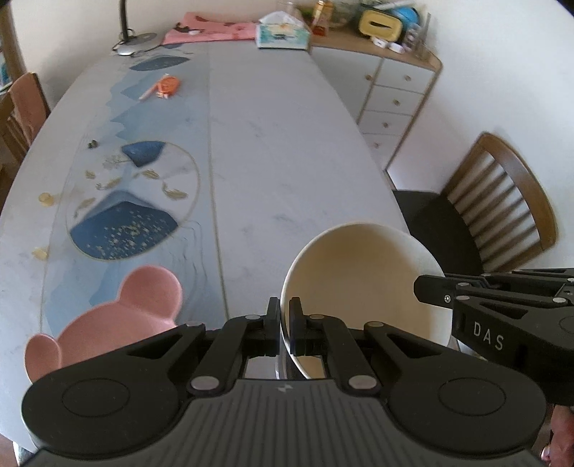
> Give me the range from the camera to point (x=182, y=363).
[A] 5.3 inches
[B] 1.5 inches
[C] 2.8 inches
[C] 2.8 inches
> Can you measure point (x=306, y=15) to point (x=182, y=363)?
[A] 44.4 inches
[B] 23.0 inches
[A] 44.4 inches
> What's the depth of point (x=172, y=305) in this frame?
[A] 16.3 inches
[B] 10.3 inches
[B] 10.3 inches
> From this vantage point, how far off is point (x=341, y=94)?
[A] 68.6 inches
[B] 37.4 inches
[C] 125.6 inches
[B] 37.4 inches
